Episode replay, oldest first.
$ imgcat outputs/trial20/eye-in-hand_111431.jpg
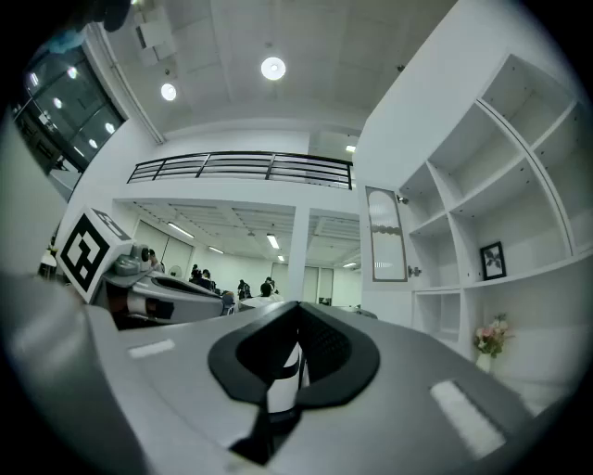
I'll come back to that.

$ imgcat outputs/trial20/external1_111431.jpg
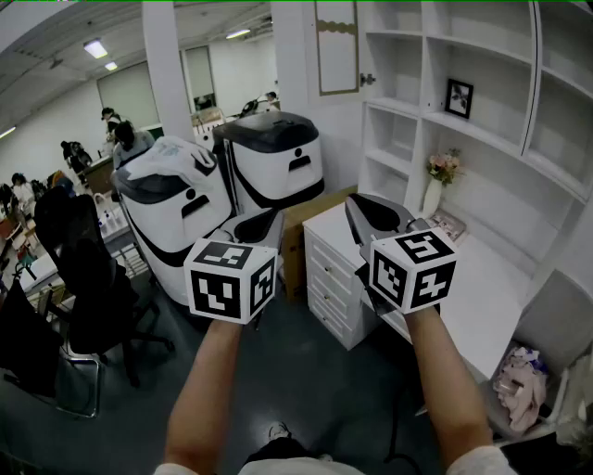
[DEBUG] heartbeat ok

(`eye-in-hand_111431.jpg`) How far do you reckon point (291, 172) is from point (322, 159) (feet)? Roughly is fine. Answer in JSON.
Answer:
{"value_ft": 2}
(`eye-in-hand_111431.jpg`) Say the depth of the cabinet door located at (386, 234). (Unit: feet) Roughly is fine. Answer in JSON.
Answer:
{"value_ft": 2}
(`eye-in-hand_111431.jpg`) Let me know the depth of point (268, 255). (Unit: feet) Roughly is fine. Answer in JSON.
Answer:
{"value_ft": 18}
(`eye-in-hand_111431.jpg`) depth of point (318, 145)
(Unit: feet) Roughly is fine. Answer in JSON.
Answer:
{"value_ft": 12}
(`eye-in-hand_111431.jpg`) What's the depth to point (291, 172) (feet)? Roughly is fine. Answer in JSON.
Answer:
{"value_ft": 8}
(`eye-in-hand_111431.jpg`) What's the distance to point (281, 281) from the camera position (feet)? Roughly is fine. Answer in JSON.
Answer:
{"value_ft": 18}
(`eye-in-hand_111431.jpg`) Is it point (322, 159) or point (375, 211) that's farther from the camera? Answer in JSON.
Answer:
{"value": "point (322, 159)"}
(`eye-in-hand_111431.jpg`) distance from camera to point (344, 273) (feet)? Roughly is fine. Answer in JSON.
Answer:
{"value_ft": 20}
